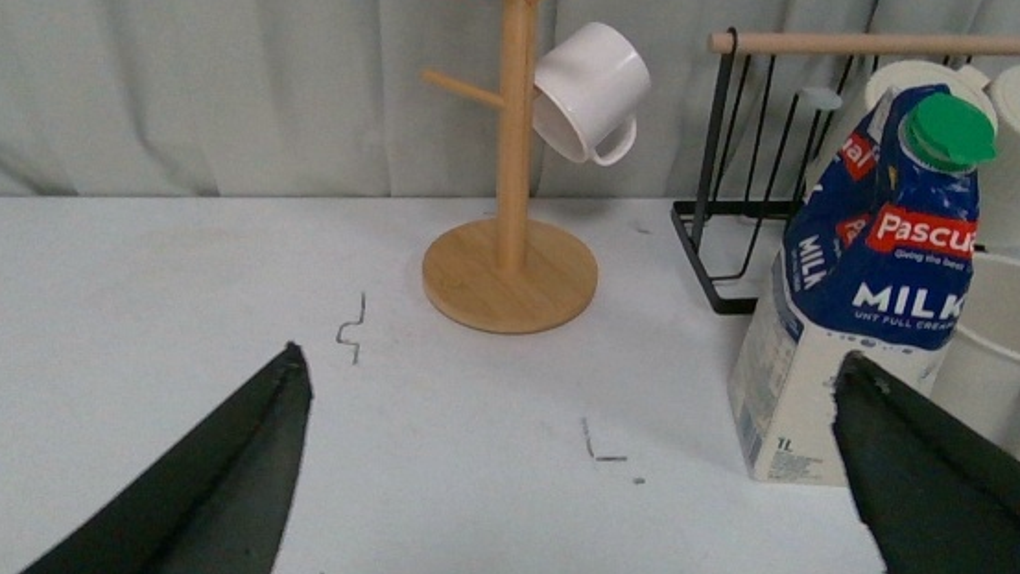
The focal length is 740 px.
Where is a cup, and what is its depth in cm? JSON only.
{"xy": [591, 80], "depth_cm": 46.3}
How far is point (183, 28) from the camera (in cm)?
51.5
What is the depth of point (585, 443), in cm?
41.0
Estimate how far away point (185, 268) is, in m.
0.545
